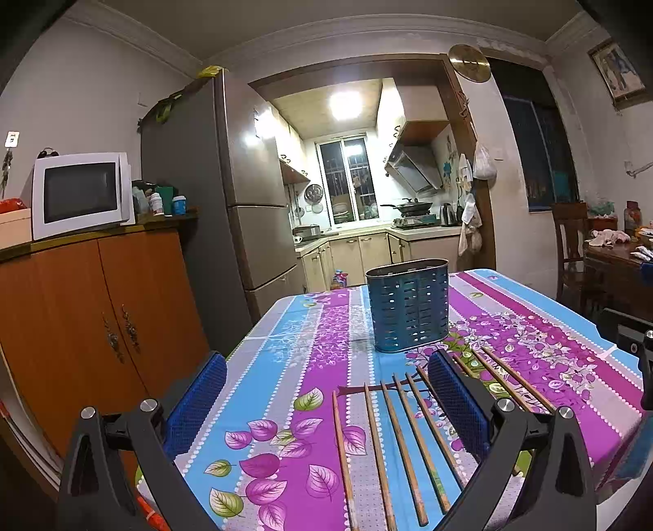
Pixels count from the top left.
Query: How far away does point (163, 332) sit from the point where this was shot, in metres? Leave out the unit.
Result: 0.766
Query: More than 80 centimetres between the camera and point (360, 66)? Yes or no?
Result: Yes
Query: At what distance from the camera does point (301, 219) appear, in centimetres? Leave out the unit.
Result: 374.9
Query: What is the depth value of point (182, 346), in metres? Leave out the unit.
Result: 0.849
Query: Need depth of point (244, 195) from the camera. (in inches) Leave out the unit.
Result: 39.1
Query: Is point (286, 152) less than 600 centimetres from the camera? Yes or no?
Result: Yes
